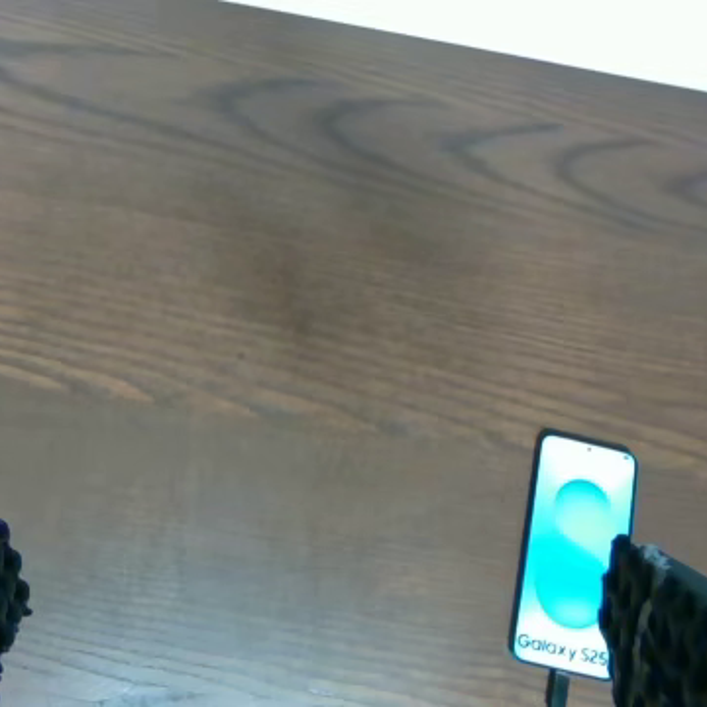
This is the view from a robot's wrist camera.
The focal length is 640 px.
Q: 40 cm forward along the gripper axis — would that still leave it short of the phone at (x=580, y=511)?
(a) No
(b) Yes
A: a
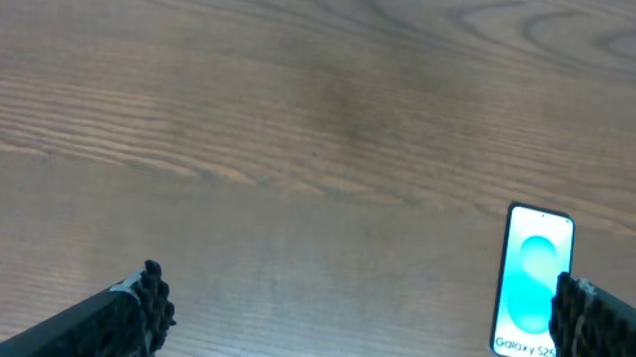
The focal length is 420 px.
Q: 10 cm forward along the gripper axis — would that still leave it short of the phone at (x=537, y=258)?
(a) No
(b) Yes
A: b
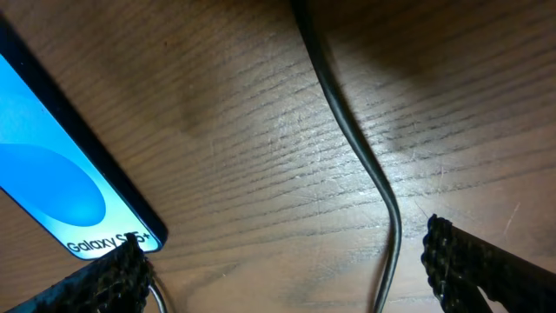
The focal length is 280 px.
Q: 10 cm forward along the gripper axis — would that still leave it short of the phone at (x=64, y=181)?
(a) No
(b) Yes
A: a
